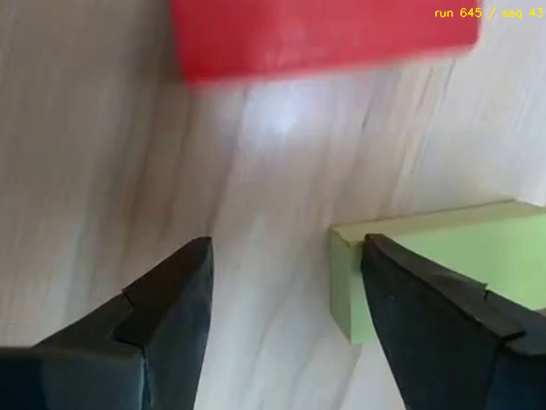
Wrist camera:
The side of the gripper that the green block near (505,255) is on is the right.
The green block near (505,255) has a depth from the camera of 10.7 cm.
